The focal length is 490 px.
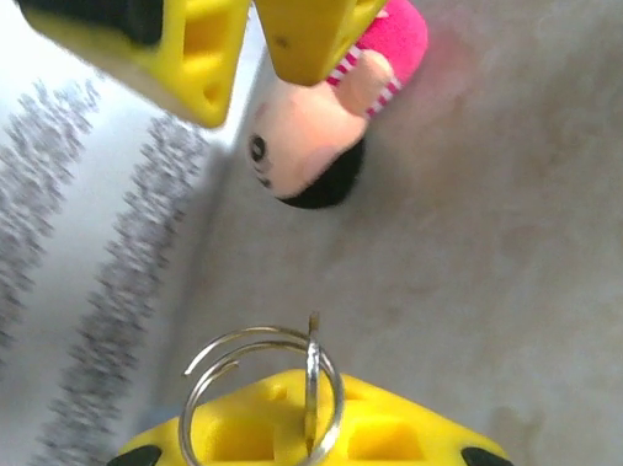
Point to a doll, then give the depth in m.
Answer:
(315,143), 0.337 m

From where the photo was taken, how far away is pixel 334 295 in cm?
37.8

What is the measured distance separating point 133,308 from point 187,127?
22.5 centimetres

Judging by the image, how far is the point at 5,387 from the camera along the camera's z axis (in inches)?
19.40

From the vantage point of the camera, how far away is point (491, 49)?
1.067 feet

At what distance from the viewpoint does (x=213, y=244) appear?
1.899ft

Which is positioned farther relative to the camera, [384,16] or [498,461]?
[384,16]

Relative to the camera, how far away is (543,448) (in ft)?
0.747

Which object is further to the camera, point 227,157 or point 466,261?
point 227,157

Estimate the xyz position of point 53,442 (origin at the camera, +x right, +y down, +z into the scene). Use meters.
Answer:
(-0.278, 0.226, 0.521)

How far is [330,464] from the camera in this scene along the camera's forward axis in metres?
0.062

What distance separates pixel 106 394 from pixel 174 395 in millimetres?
81

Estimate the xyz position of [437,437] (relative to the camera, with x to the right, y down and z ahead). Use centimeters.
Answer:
(1.7, 2.8, 6.7)

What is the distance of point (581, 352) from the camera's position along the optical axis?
0.227 meters

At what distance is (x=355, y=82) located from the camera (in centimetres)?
34.1

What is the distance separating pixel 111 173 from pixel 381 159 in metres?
0.321

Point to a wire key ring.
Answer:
(262, 347)

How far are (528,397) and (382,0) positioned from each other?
20.2 centimetres

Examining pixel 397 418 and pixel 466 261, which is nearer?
pixel 397 418
